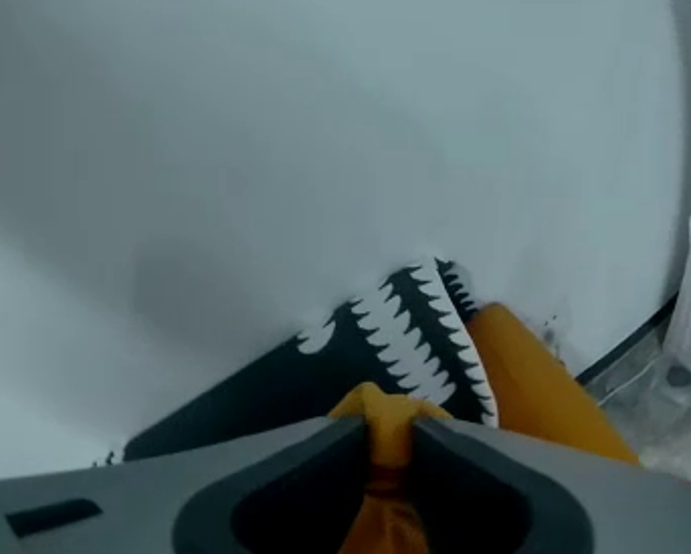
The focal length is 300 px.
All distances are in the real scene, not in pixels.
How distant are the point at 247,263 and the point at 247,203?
55mm

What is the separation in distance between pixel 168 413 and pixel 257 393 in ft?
0.493

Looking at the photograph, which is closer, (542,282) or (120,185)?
(120,185)

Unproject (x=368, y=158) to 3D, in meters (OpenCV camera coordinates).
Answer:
(0.017, -0.093, 0.229)

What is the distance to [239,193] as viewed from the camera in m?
0.228

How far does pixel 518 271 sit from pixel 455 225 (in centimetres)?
12.0

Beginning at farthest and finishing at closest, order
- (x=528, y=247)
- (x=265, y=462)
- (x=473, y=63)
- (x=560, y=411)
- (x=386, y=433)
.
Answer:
(x=528, y=247) → (x=560, y=411) → (x=473, y=63) → (x=386, y=433) → (x=265, y=462)

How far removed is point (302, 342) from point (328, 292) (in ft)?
0.197

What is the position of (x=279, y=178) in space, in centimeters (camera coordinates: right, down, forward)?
(-5.1, -7.5, 22.7)

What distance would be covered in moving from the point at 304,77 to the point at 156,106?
0.106 metres

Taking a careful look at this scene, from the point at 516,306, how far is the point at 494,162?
0.674 ft

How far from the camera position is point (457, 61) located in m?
0.194

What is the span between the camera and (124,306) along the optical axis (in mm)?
263

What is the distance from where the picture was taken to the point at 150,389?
12.93 inches

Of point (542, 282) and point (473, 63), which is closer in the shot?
point (473, 63)

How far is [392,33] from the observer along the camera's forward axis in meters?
0.179

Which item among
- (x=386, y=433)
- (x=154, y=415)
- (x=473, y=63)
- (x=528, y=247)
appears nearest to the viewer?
(x=386, y=433)

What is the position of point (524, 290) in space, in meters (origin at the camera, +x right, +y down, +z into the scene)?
(0.226, 0.018, 0.346)

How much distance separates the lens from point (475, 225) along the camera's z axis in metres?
0.280

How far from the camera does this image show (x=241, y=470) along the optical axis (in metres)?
0.068

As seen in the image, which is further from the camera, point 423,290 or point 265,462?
point 423,290

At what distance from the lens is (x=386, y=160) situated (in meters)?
0.232

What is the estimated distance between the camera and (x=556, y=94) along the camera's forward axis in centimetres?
21.3
